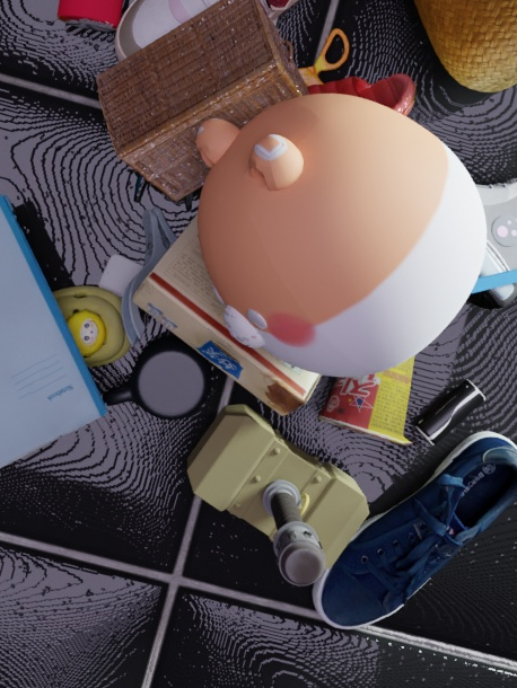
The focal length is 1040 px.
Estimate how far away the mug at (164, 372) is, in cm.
112.8
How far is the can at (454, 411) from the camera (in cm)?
117.9
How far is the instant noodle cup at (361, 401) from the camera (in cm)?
114.6
